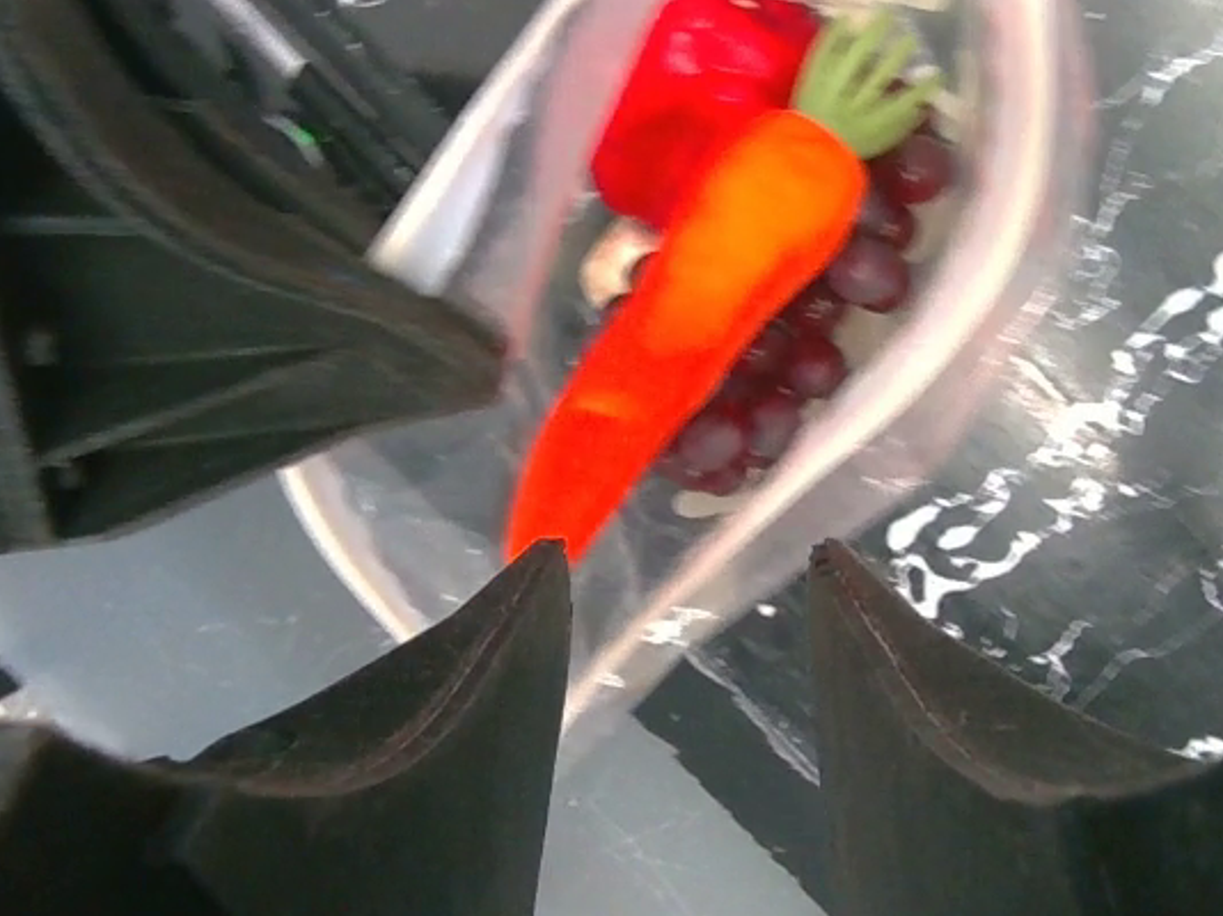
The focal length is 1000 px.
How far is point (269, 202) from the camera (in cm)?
14.2
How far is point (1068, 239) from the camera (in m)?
0.343
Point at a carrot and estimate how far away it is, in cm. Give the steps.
Position in the image: (766, 211)
Endpoints: (658, 254), (756, 333)
Size in the image = sqrt((756 - 658)^2 + (333 - 254)^2) = 126 px
True size: about 2.9 cm
Distance = focal length * true size / size in the image = 1000 * 2.9 / 126 = 23.0 cm
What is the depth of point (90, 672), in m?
0.640
